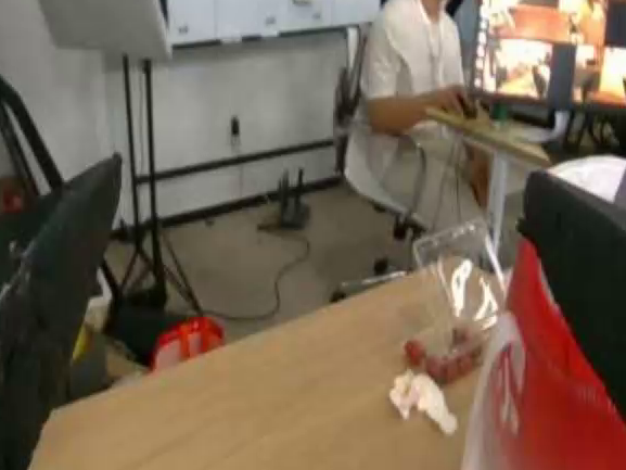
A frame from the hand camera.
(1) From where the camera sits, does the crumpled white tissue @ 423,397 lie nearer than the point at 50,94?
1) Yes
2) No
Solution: 1
